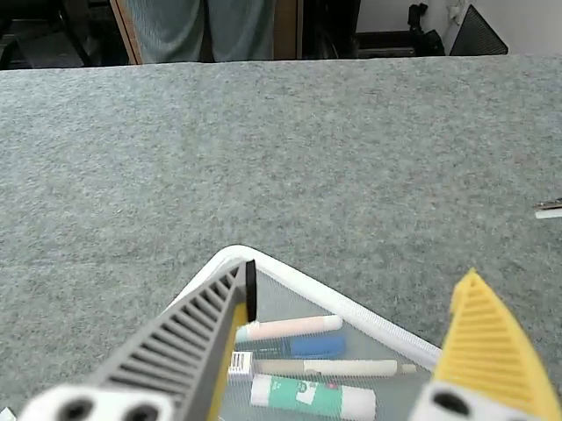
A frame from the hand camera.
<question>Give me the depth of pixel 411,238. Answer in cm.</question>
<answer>Roughly 35.4 centimeters from the viewpoint.</answer>
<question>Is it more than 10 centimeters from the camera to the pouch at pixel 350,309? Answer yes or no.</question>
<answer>yes</answer>
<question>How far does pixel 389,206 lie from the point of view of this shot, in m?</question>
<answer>Pixel 389,206 sits about 0.375 meters away.</answer>
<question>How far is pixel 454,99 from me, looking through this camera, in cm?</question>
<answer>Approximately 47.0 centimeters.</answer>
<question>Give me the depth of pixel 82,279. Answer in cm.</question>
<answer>33.3 centimeters from the camera.</answer>
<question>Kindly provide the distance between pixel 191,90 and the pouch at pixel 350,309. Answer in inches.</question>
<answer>Approximately 12.7 inches.</answer>
